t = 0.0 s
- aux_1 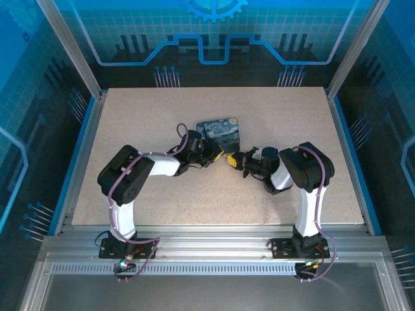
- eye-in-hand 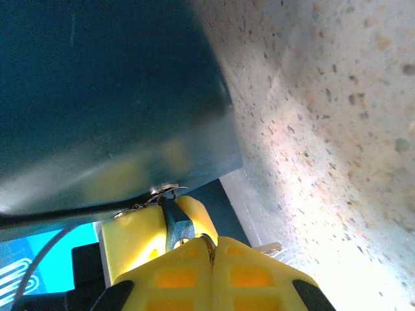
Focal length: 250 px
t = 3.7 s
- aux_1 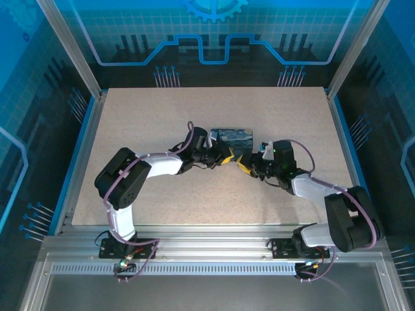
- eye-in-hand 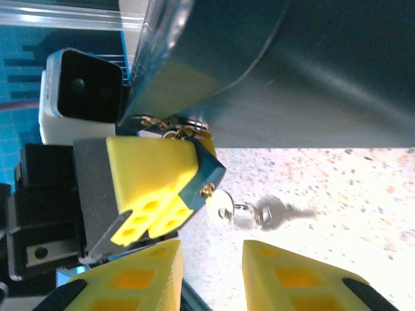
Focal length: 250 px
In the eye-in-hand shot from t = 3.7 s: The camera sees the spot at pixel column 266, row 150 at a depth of 216 mm.
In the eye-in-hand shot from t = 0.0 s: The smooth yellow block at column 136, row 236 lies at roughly 114 mm from the camera.
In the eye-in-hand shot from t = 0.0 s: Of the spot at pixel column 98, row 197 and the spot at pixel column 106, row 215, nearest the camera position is the spot at pixel column 98, row 197.
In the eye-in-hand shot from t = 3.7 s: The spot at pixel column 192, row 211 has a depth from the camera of 140 mm.
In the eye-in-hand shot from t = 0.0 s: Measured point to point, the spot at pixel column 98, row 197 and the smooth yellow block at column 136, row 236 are 34 mm apart.
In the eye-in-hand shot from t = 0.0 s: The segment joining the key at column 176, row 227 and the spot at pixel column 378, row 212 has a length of 72 mm.
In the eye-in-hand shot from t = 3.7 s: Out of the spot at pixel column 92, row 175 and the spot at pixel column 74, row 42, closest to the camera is the spot at pixel column 92, row 175.
